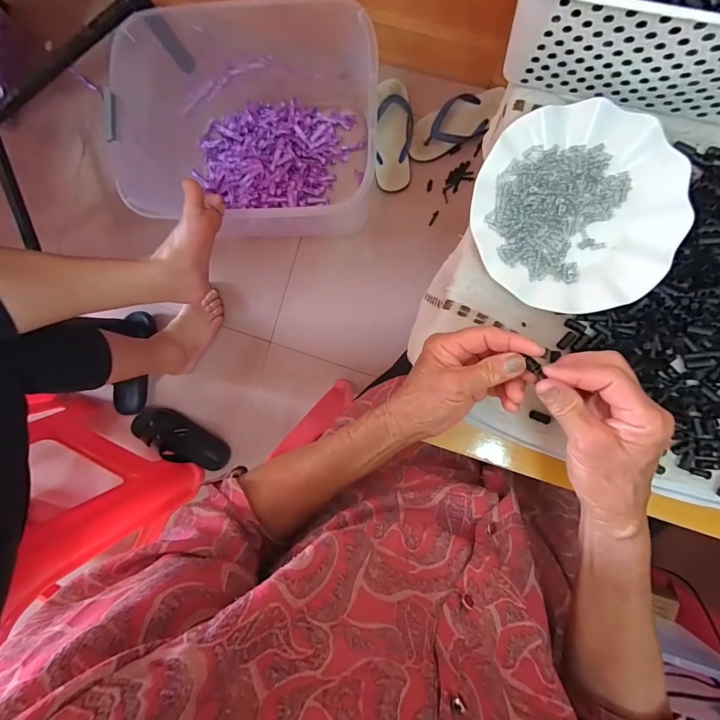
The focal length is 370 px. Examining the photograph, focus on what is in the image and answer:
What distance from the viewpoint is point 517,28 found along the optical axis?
0.300 m

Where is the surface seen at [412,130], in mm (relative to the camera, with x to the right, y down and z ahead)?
(115, -503, 819)

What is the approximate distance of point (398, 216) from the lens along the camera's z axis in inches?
33.94

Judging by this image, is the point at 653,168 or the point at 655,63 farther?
the point at 653,168

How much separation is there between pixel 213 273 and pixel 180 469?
46.5 centimetres

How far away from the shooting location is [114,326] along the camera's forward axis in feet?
2.722

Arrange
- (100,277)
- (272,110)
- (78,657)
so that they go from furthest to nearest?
(272,110)
(100,277)
(78,657)

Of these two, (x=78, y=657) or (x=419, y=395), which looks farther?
(x=419, y=395)

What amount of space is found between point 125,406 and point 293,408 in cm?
41.4

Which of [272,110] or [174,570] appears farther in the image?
[272,110]

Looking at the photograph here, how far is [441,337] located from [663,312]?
0.206 meters

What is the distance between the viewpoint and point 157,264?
24.07 inches

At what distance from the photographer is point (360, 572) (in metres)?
0.276

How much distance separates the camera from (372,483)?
1.299ft

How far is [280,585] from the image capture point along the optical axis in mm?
221

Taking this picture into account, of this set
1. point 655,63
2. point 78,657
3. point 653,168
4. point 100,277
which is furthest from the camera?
point 100,277

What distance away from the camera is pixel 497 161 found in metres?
0.345

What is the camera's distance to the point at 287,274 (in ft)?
2.930

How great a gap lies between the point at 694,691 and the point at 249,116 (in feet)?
4.252

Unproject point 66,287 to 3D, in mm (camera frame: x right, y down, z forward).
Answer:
(-413, -102, 526)

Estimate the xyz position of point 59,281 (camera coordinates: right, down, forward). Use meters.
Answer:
(-0.415, -0.109, 0.516)

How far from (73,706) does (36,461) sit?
3.731ft

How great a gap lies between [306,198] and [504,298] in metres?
0.631
